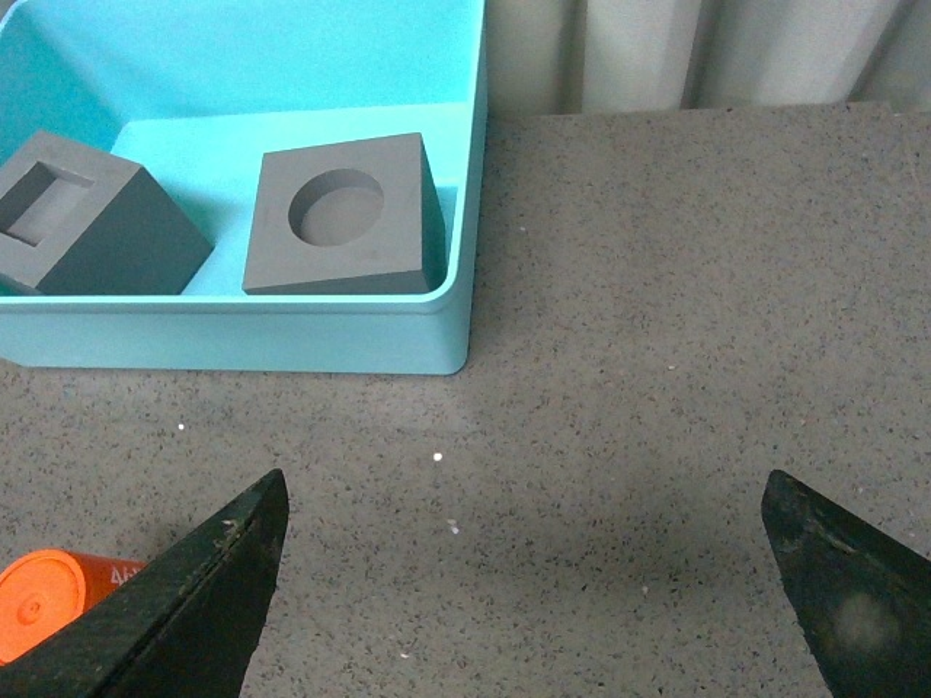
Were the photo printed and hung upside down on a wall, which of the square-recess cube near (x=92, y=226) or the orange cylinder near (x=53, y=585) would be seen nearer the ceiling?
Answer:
the orange cylinder
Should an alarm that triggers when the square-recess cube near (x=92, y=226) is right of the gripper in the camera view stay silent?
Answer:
yes
